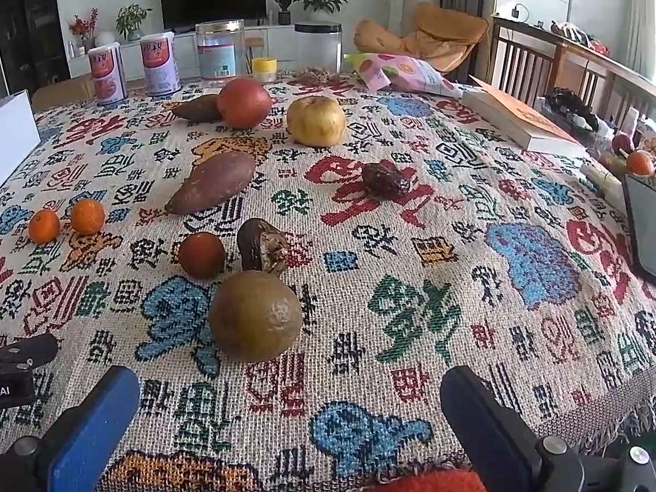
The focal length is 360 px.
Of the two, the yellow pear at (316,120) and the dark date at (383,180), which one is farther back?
It would be the yellow pear.
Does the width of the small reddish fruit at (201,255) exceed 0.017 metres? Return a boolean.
True
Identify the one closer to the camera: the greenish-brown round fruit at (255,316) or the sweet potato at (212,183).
The greenish-brown round fruit, it seems.
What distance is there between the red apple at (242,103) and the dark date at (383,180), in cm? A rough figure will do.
About 21 centimetres.
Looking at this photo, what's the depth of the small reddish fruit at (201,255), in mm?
It's roughly 229 millimetres from the lens.
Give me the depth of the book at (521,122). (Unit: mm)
Estimated at 420 millimetres.
